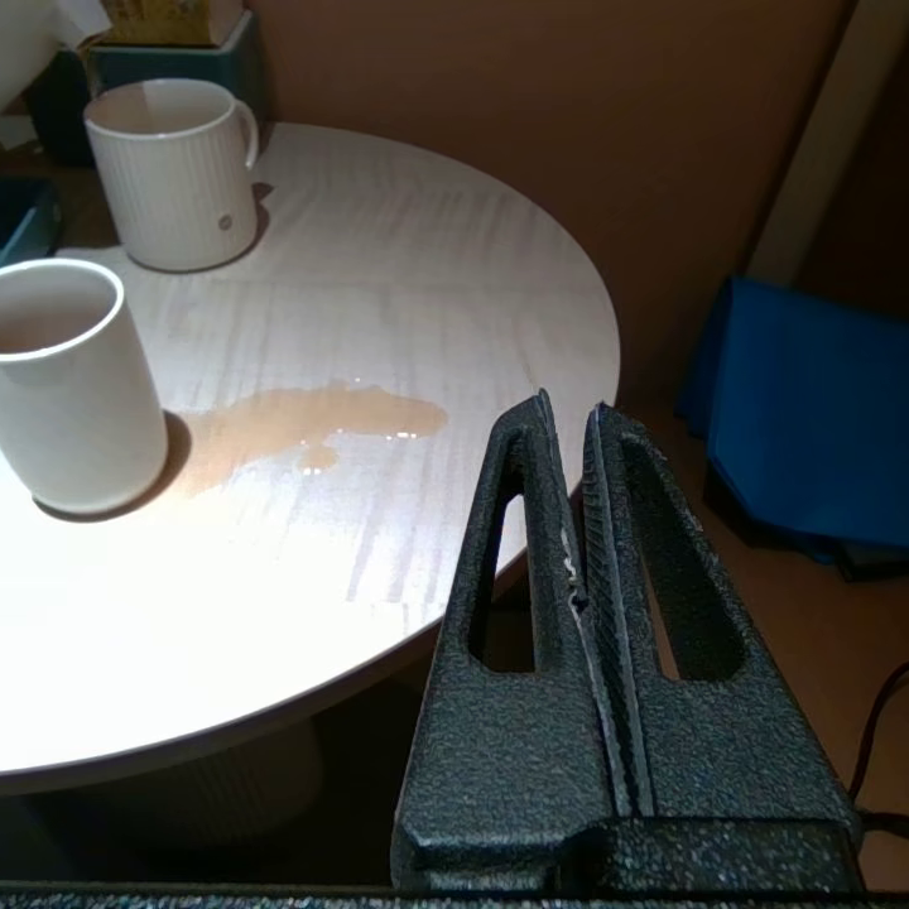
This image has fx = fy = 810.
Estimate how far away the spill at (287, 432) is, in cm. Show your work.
True span ≈ 13.2 cm
Endpoints: (192, 448), (440, 407)
Span in pixels = √((440 - 192)² + (448 - 407)²) = 251 px
Depth = focal length · true span / span in pixels = 810 · 13.2 / 251 = 42.6 cm
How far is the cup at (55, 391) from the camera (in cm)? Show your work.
True span ≈ 11.7 cm
Endpoints: (15, 265), (94, 513)
Span in pixels = √((94 - 15)² + (513 - 265)²) = 260 px
Depth = focal length · true span / span in pixels = 810 · 11.7 / 260 = 36.5 cm
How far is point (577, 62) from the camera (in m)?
0.71
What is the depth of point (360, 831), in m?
0.83
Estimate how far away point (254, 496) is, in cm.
39.8
